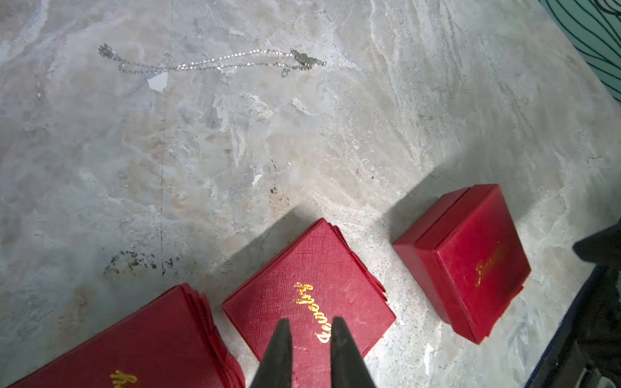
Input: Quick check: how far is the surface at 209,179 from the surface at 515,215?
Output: 31.9 cm
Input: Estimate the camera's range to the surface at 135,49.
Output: 19.5 cm
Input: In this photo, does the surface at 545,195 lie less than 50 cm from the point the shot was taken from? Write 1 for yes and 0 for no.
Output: 1
